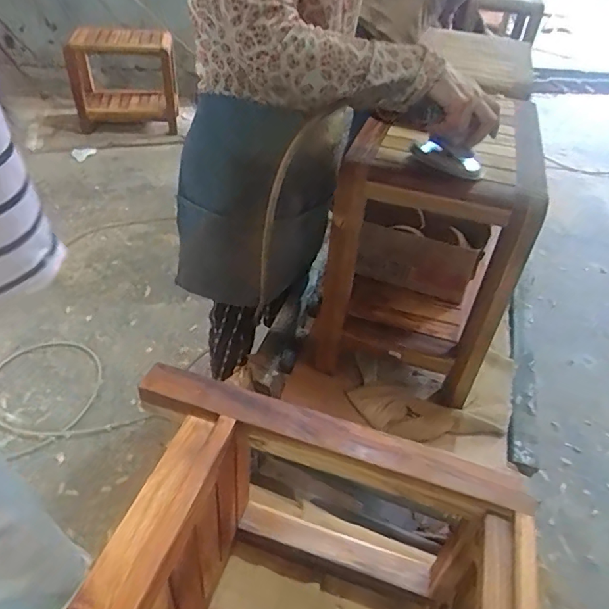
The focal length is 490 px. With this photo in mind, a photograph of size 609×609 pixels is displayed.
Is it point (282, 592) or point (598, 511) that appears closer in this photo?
point (282, 592)

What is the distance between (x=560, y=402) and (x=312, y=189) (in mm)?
1147

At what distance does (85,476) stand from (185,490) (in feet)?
2.963

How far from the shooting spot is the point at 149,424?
1358mm

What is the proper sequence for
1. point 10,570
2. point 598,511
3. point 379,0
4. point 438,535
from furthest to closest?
1. point 379,0
2. point 598,511
3. point 438,535
4. point 10,570

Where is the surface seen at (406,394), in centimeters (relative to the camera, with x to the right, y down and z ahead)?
(20.4, 18.1, 99.4)

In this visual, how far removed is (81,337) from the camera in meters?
1.601

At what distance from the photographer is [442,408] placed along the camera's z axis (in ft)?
3.214

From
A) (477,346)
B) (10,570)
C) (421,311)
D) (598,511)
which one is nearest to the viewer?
(10,570)

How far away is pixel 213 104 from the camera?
2.523 ft

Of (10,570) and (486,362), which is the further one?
(486,362)

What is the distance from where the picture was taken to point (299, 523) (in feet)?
2.443

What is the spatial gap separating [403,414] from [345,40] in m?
0.659

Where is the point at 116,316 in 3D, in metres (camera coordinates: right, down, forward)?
(-0.636, 0.041, 1.673)

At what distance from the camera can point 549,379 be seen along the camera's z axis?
5.150ft

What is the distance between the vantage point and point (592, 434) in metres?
1.483

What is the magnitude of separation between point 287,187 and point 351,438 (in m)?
0.473

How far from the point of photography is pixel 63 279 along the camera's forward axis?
5.972 feet

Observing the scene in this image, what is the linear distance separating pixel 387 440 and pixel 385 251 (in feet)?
1.762

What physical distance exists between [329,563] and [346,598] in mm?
53

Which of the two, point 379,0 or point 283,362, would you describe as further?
point 379,0

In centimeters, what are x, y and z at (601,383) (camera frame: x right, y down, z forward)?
(99.8, 26.6, 166.0)

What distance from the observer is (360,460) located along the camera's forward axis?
54.0 centimetres
